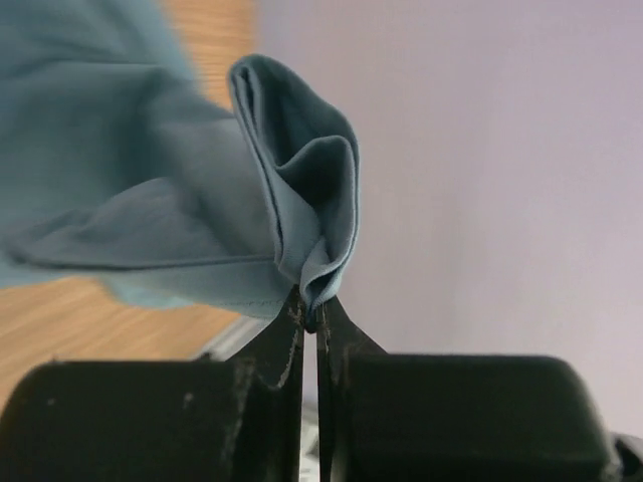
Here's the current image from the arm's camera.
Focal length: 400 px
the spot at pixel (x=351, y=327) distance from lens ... 9.9 cm.
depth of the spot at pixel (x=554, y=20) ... 44.4 cm.
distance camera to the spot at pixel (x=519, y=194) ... 52.3 cm.
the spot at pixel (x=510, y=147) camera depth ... 50.8 cm.
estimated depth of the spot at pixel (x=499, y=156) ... 51.8 cm.
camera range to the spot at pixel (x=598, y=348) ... 54.6 cm.
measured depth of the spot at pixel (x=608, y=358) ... 54.4 cm.
